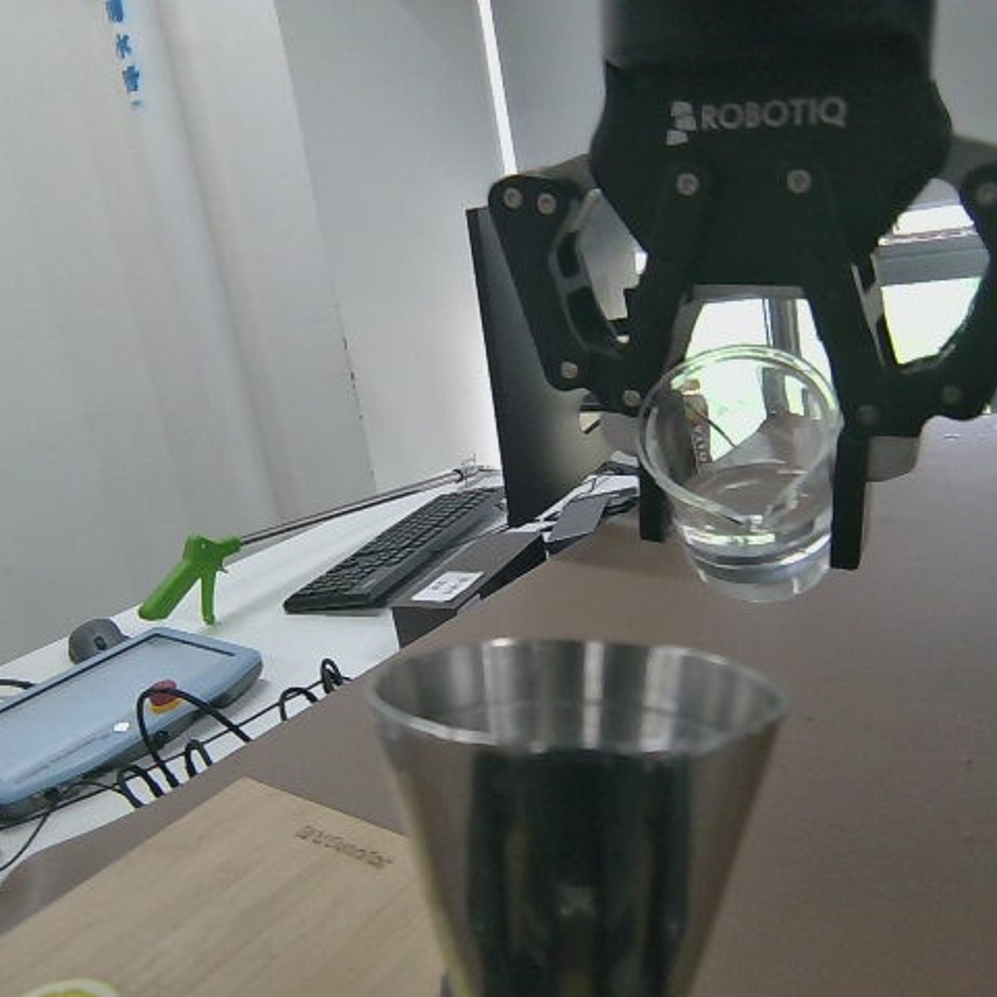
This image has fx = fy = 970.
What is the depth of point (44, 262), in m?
2.504
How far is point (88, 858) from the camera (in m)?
0.577
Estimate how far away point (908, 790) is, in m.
0.519
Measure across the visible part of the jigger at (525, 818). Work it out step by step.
Physical span ≈ 3.5 cm
Edge pixels: (406, 818), (744, 818)
Apparent span = 744 - 406 = 338 px
